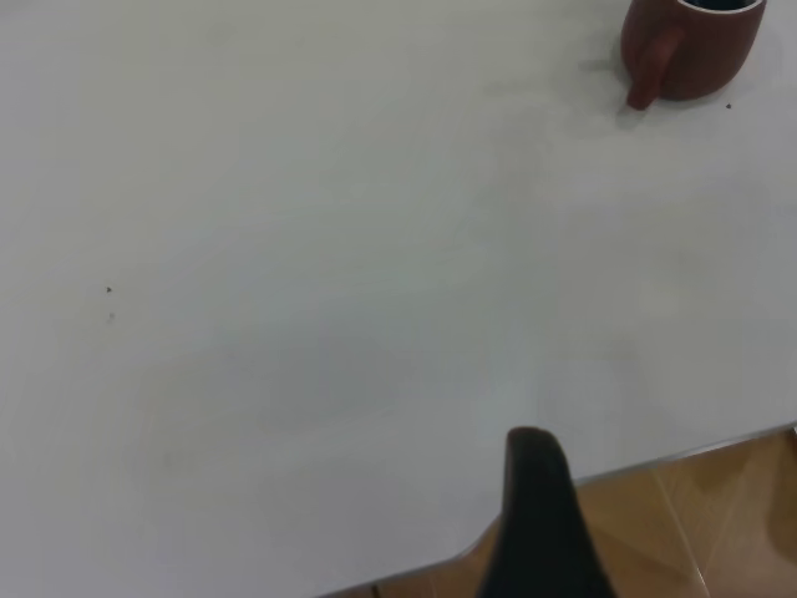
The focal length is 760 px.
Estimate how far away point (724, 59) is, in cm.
54.6
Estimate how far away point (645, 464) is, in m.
0.48
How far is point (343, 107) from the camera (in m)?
0.61
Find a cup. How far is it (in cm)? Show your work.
Location: (693, 51)
Edges: (620, 55), (747, 55)
Size in the image = 747 − 620 = 127 px
Physical size ≈ 9.1 cm
Depth = focal length × physical size / size in the image = 760 × 9.1 / 127 = 54.5 cm
